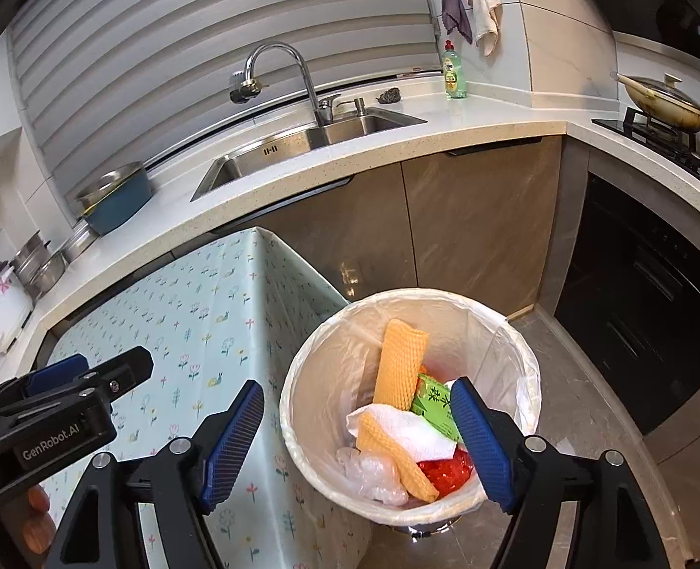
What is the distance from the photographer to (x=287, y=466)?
224 millimetres

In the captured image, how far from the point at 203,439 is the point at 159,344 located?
0.368m

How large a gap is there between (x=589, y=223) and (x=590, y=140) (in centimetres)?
24.7

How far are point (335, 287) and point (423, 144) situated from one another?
1.268 ft

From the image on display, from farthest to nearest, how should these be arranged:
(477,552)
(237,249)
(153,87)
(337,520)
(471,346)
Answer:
(153,87) → (477,552) → (237,249) → (471,346) → (337,520)

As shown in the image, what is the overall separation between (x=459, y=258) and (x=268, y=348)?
2.018ft

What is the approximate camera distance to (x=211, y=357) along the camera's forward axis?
12.52 inches

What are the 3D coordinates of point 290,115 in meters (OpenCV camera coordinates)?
(-0.210, -0.601, 0.935)

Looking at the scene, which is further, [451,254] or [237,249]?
[451,254]

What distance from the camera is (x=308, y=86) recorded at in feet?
2.604

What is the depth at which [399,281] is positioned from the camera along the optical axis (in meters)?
0.771

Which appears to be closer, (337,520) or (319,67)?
(337,520)

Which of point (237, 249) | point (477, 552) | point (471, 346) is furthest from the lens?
point (477, 552)

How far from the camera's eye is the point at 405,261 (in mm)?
739

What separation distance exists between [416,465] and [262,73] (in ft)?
3.857

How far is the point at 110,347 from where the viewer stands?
39.8 centimetres

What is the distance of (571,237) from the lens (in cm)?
74.6

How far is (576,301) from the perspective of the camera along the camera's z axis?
2.651 feet

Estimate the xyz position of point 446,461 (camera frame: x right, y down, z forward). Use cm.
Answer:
(11.0, 20.0, 29.0)

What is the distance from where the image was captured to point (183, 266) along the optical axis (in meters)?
0.513

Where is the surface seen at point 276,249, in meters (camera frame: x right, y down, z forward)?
(-0.145, -0.069, 0.582)

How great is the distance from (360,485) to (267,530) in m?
0.130

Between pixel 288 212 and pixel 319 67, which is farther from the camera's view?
pixel 319 67
